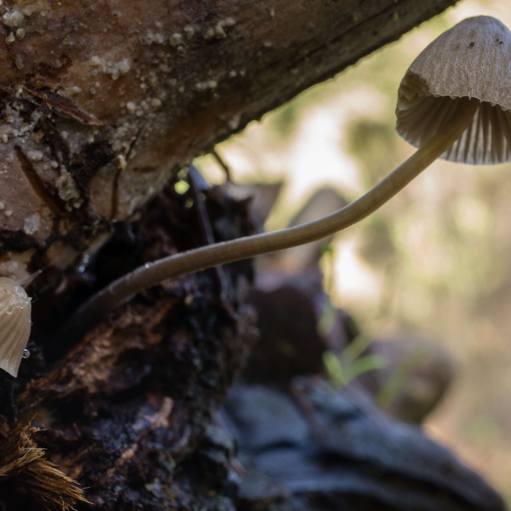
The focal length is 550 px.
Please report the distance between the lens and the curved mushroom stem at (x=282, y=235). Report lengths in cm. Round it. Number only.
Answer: 6
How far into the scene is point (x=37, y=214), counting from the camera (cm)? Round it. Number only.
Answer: 6
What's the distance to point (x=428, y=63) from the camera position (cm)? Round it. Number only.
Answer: 6
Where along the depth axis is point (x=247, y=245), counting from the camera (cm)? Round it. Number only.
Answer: 6
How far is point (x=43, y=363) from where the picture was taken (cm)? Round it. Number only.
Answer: 6
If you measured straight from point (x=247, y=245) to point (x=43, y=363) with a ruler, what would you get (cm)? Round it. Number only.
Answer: 3
